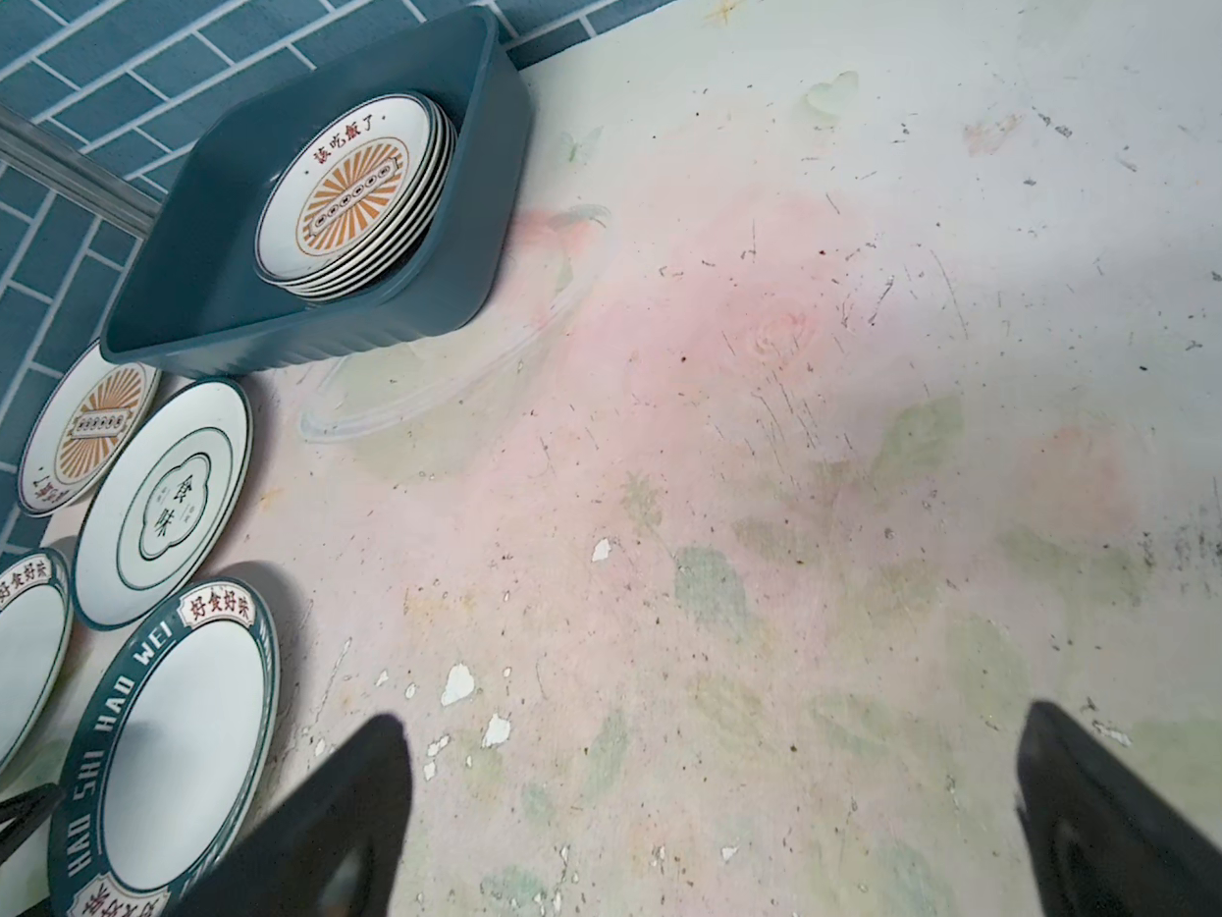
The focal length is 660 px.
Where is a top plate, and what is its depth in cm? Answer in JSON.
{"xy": [343, 190], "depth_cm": 52.4}
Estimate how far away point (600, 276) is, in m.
0.433
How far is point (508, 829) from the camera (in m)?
0.307
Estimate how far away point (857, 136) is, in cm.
39.5
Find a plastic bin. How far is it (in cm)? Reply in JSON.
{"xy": [224, 308], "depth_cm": 58.2}
